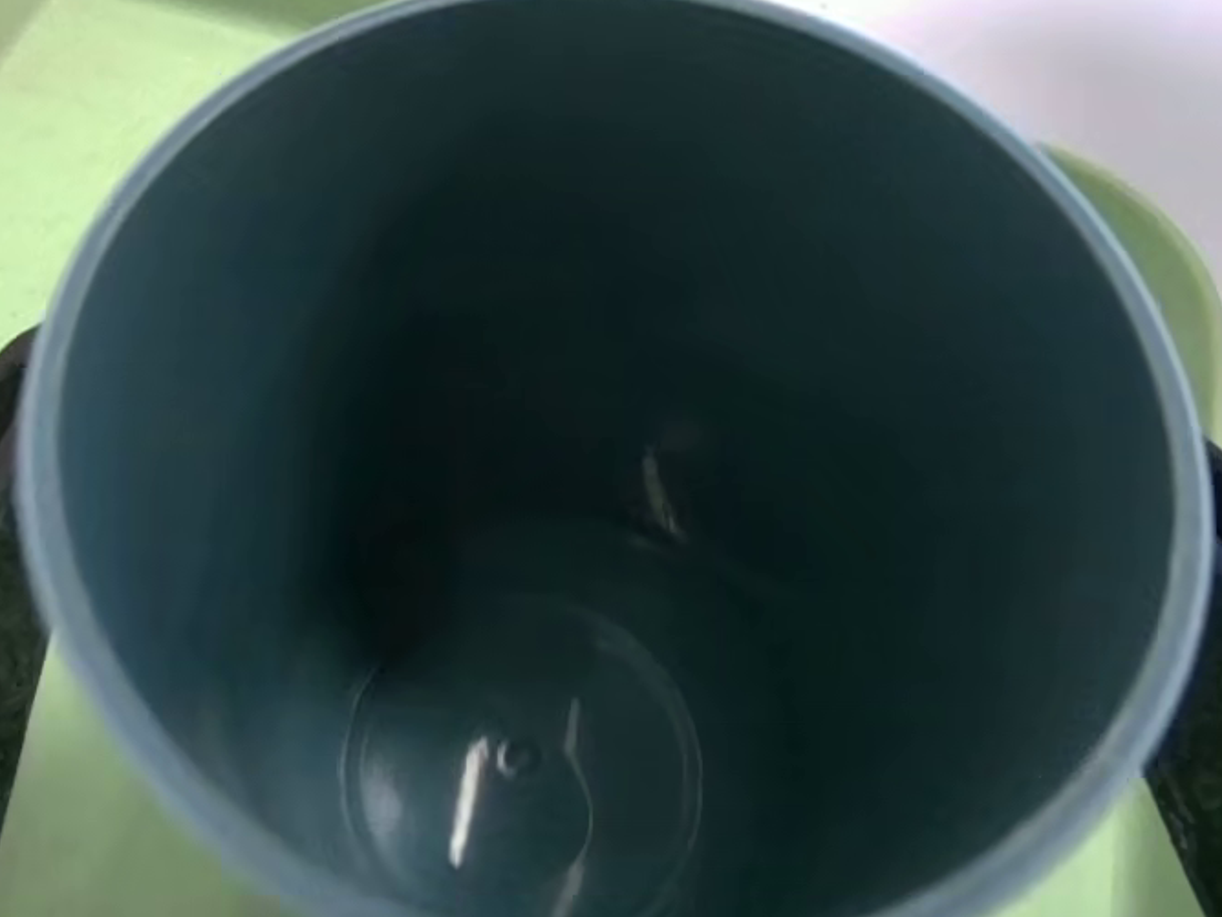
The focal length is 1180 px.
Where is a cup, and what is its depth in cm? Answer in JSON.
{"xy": [610, 495], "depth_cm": 14.3}
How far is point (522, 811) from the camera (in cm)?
14.5
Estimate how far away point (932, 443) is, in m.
0.095
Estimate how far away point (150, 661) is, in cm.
7.5
